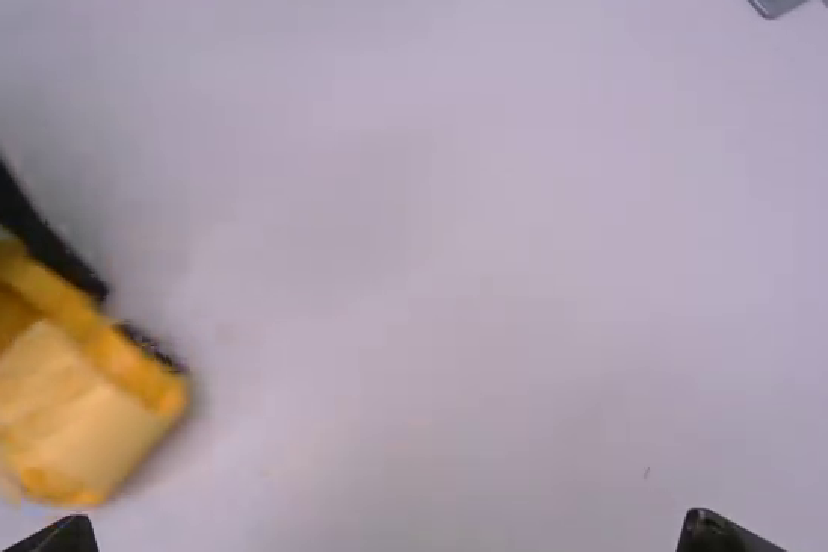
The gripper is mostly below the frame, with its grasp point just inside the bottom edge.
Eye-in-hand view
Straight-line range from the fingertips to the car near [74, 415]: 5.3 in.
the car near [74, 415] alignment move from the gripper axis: Left 3.9 in, down 1.3 in.
